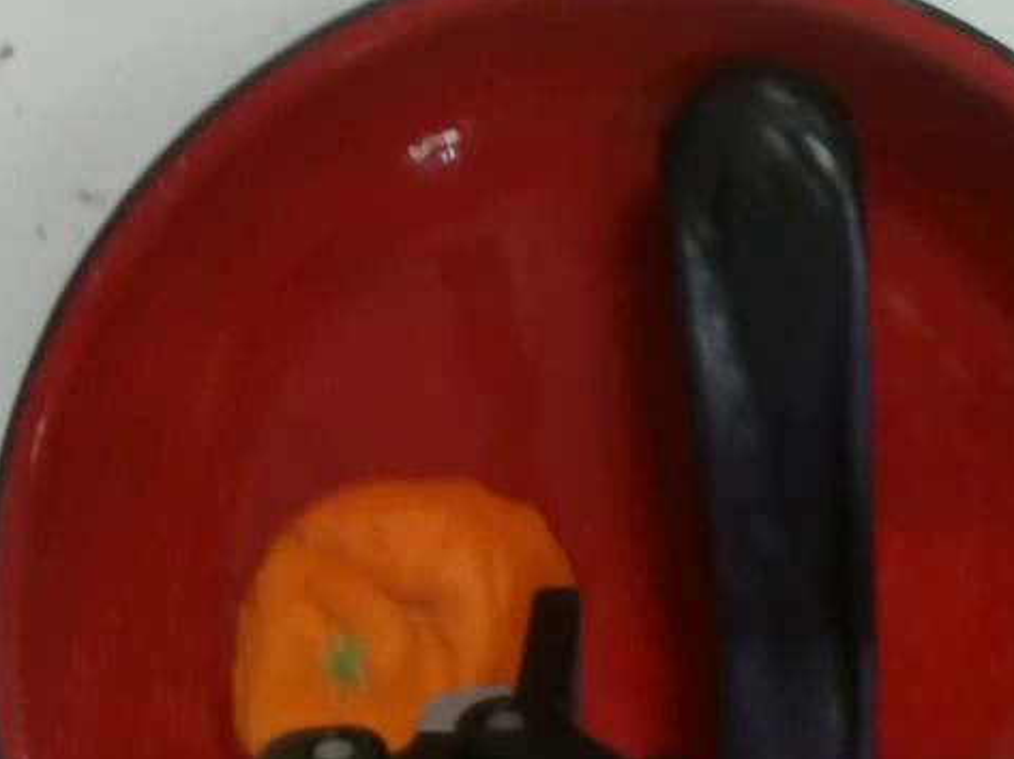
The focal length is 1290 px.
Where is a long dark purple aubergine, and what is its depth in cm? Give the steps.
Pixel: (770, 414)
Edges: (699, 456), (870, 439)
Apparent size = sqrt((870 - 699)^2 + (456 - 439)^2) = 172 px
True size: about 3.3 cm
Depth = focal length * true size / apparent size = 1290 * 3.3 / 172 = 24.8 cm
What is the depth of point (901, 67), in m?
0.256
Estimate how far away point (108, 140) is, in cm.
29.8
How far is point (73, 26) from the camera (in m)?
0.303
